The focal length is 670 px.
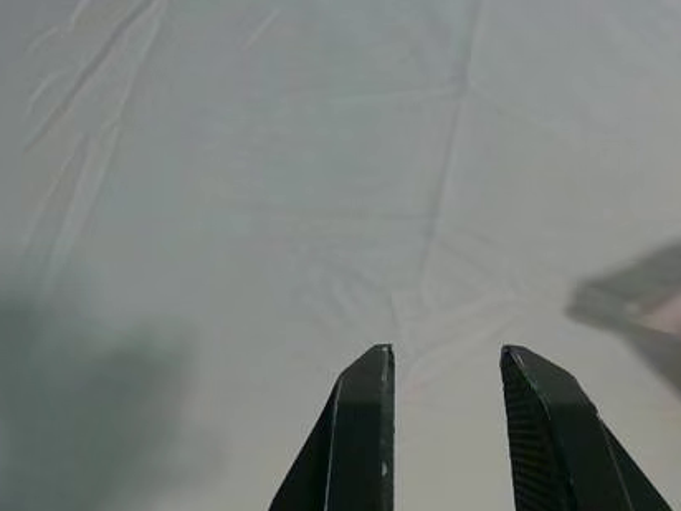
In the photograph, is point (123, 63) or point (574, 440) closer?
point (574, 440)

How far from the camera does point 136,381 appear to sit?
15.15 inches

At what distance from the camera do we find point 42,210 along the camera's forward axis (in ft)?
1.422

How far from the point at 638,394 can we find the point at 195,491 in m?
0.250

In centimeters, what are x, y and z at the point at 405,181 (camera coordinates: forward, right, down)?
(44.4, 4.4, -4.9)

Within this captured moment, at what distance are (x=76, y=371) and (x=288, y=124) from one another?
20.6 cm

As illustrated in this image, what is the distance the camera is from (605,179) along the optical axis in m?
0.445

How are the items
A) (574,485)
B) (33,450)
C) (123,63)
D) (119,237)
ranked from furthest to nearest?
(123,63) > (119,237) > (33,450) > (574,485)

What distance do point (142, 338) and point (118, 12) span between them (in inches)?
10.16

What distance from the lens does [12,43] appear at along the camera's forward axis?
1.623 feet

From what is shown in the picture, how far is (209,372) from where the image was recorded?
386 mm

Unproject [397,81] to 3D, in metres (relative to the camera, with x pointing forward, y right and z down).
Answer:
(0.485, 0.042, -0.124)

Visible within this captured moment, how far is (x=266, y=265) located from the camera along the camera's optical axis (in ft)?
1.364

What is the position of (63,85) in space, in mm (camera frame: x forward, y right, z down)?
(479, -188, -116)

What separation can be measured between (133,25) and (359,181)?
8.27 inches

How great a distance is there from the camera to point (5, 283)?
41.1 cm

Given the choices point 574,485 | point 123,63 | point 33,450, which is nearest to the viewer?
point 574,485

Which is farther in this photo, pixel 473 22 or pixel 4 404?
pixel 473 22

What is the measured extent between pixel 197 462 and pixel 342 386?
0.301 m

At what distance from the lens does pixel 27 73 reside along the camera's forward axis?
0.483m

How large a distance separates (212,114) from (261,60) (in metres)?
0.059

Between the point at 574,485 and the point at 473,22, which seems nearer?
the point at 574,485

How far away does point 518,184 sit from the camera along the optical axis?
1.453 ft
